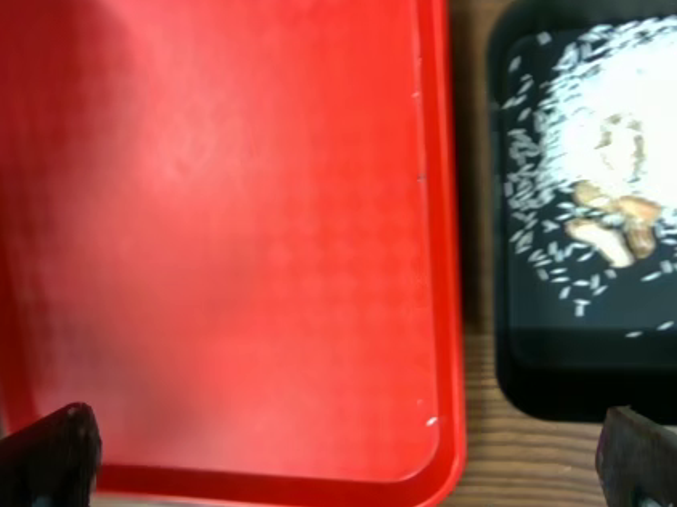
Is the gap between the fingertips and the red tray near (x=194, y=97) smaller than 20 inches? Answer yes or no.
Yes
